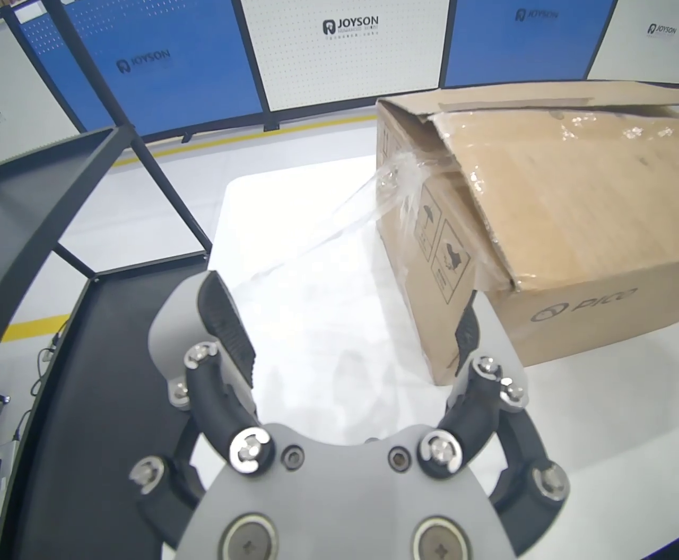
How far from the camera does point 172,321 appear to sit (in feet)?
0.260

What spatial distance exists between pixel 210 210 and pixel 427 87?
2.025 metres

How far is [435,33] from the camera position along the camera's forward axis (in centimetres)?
179.9

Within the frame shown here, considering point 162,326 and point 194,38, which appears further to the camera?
point 194,38

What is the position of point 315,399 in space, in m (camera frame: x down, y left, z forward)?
(0.115, 0.030, 0.241)

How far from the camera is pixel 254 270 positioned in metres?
0.345

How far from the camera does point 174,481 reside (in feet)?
0.205

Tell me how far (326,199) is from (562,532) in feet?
1.520

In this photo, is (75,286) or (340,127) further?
(340,127)

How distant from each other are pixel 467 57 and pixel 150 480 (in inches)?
111.93

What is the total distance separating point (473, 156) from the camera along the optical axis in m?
0.136

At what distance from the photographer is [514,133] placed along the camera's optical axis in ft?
0.481

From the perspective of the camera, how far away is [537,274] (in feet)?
0.350

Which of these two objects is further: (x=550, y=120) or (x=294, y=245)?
(x=294, y=245)

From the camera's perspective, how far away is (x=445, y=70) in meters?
2.001

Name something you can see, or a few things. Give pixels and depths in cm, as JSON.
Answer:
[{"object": "box", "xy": [557, 201], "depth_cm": 12.5}]

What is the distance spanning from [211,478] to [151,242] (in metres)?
1.568

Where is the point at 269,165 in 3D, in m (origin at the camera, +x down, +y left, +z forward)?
(-0.812, 0.545, 1.771)
